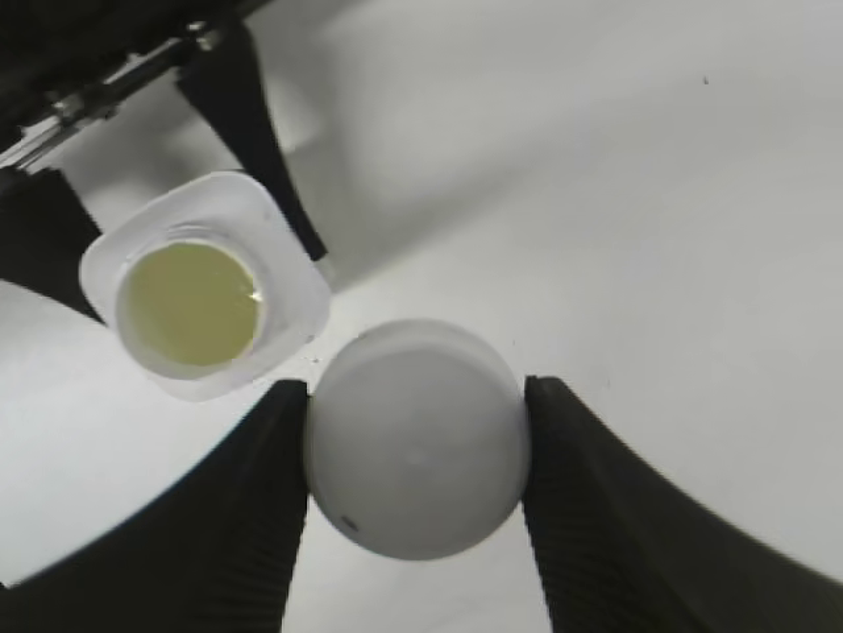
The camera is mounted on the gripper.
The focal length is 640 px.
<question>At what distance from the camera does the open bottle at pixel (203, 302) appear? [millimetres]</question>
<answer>Roughly 160 mm.</answer>
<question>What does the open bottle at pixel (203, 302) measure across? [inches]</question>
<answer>Roughly 2.2 in.</answer>
